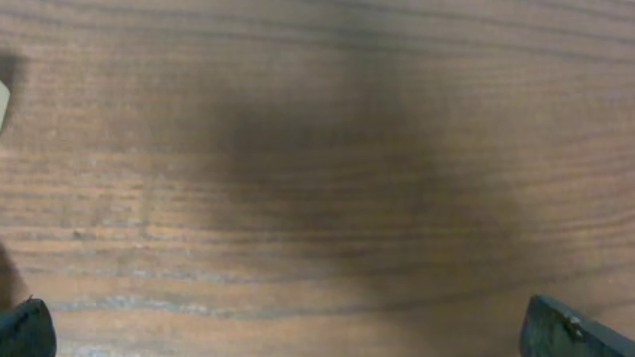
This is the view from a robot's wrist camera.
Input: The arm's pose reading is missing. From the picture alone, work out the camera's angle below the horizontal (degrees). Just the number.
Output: 72
